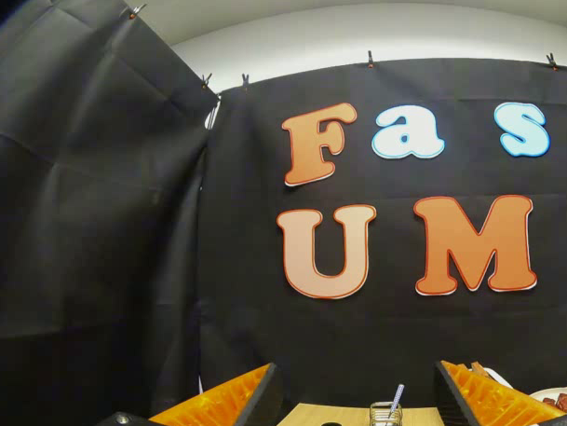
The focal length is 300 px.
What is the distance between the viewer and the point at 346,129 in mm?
980

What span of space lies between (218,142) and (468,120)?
0.916 m

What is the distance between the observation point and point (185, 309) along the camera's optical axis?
0.892 m

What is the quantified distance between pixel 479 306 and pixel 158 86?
129.1cm

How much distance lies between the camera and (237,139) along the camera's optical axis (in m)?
1.140

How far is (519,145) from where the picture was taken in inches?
28.72

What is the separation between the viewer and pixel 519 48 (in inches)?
36.77

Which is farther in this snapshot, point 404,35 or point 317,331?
point 404,35

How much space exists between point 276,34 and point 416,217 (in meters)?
1.419

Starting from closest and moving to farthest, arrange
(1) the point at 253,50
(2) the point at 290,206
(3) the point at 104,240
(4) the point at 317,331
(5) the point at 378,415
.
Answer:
(5) the point at 378,415 < (3) the point at 104,240 < (4) the point at 317,331 < (2) the point at 290,206 < (1) the point at 253,50

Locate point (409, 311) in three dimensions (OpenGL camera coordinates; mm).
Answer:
(321, -297, -709)

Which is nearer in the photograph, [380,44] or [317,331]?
[317,331]

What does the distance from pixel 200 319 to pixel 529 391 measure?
1.059 metres

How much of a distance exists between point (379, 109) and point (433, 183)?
37.3cm

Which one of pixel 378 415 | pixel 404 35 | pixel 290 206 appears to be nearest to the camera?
pixel 378 415

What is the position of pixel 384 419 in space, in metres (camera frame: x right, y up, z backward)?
(0.194, -0.523, -0.501)

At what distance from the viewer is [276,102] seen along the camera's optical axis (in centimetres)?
115.5

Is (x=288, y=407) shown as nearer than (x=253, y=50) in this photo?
Yes

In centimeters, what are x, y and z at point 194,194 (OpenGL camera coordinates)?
(-32.5, 8.0, -106.9)

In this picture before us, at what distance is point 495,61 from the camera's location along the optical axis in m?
0.880

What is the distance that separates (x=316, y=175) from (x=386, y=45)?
86.3cm

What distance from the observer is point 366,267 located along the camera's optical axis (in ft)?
2.593

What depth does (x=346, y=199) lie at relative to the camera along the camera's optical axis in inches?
34.65
